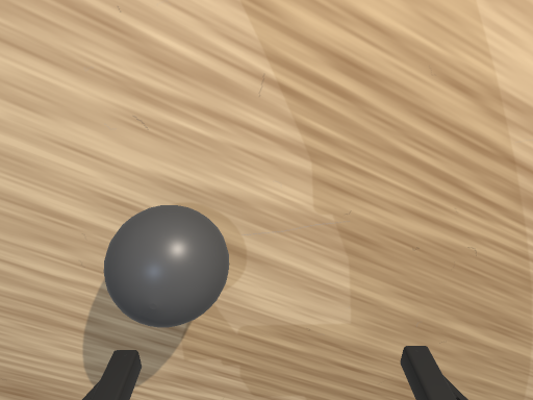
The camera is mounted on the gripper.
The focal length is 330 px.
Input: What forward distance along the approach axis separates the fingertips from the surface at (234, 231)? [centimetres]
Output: Estimated 7 centimetres.
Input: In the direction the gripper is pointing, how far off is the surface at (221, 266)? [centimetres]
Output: That'd be 3 centimetres.
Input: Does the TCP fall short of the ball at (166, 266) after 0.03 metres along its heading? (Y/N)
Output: N.
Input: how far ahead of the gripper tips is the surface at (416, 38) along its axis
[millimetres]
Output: 72 millimetres or so.
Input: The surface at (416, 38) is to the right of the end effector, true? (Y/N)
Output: Y.
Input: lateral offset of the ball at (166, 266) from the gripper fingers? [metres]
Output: Around 0.04 metres left.
